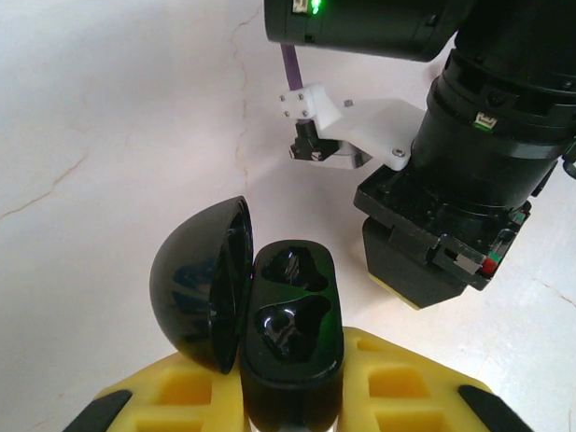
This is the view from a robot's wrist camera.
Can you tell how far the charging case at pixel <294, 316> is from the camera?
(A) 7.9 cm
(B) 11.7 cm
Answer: (A)
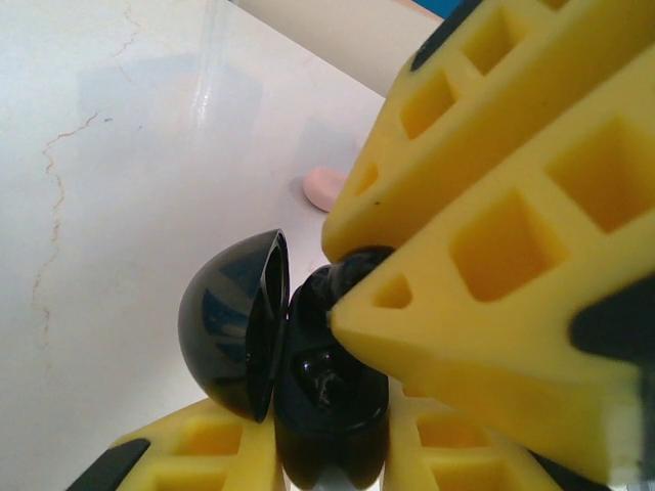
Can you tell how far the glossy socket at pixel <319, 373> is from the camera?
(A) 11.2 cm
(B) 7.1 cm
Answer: (B)
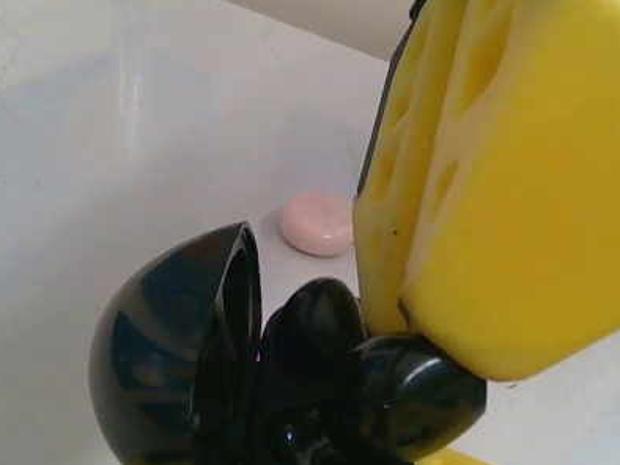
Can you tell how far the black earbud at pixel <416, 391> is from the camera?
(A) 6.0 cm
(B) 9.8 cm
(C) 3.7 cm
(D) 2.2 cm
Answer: (A)
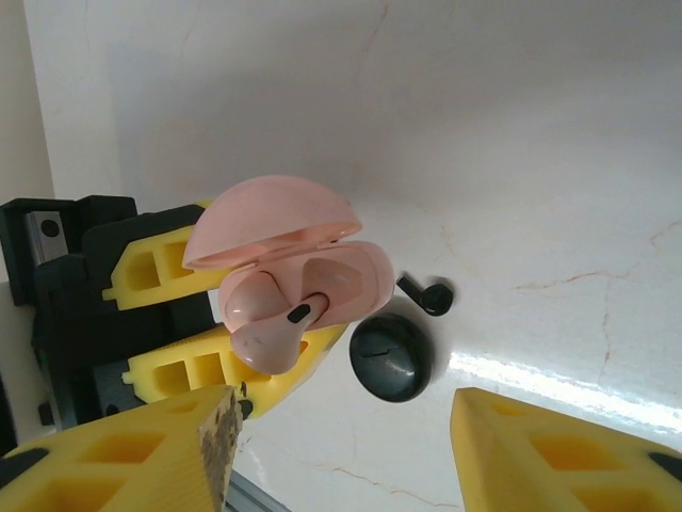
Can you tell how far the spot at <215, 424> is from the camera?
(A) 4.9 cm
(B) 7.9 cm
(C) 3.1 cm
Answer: (B)
